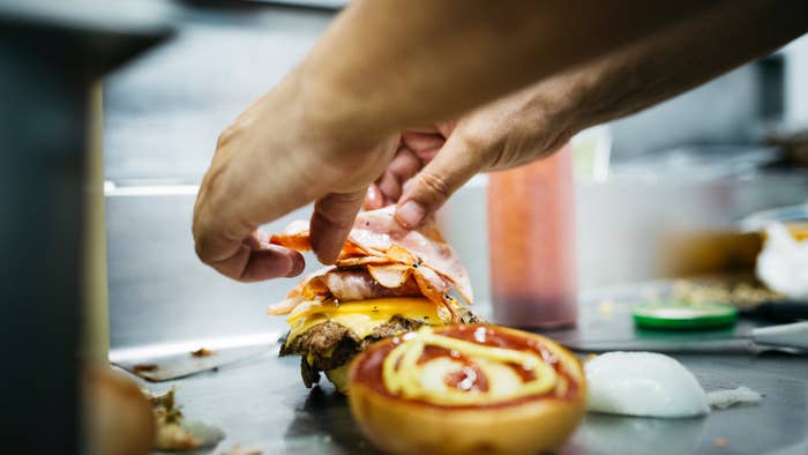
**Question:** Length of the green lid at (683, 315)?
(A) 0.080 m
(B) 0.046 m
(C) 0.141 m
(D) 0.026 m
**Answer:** (A) 0.080 m

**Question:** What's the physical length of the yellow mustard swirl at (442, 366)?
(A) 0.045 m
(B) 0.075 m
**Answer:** (B) 0.075 m

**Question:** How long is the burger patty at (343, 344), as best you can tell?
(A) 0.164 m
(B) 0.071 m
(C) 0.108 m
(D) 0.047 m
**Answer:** (C) 0.108 m

